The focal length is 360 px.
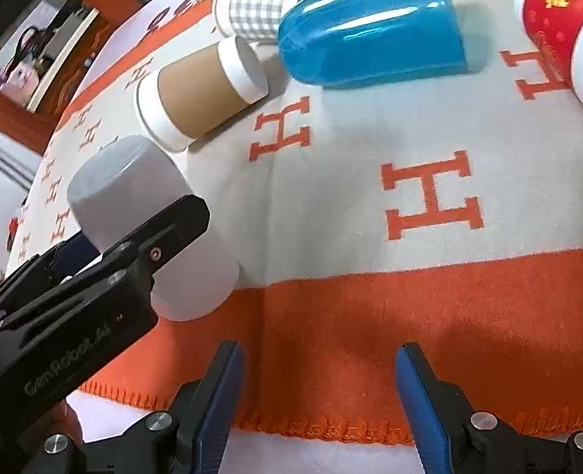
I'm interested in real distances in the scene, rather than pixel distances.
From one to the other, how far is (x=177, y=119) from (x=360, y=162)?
136 millimetres

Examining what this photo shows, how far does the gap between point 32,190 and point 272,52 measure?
0.579 metres

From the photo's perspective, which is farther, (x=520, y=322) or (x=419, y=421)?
(x=520, y=322)

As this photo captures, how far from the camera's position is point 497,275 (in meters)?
0.133

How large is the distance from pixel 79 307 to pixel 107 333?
11mm

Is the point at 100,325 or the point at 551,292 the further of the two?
the point at 551,292

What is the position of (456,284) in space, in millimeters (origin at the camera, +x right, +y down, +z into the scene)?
(70, 20, 142)

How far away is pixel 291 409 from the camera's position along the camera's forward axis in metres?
0.159

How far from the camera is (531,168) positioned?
5.52 inches

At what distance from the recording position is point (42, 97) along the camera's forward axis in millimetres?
1234

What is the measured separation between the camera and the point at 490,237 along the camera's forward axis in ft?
0.462

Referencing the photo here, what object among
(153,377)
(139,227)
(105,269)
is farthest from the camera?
(153,377)

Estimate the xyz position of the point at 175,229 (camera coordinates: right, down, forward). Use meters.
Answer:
(-0.047, -0.003, 0.142)

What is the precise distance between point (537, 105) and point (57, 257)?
0.271 meters

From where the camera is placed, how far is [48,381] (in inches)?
3.18

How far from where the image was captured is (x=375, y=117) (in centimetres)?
19.9

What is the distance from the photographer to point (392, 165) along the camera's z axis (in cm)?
18.1

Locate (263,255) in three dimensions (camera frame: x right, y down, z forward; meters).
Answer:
(-0.016, 0.010, 0.203)

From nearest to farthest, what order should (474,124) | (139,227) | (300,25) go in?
(139,227) < (474,124) < (300,25)

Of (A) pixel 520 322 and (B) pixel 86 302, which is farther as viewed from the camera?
(A) pixel 520 322

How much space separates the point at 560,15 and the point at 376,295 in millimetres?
160

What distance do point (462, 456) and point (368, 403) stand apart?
0.296 feet

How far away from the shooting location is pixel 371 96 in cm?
20.7
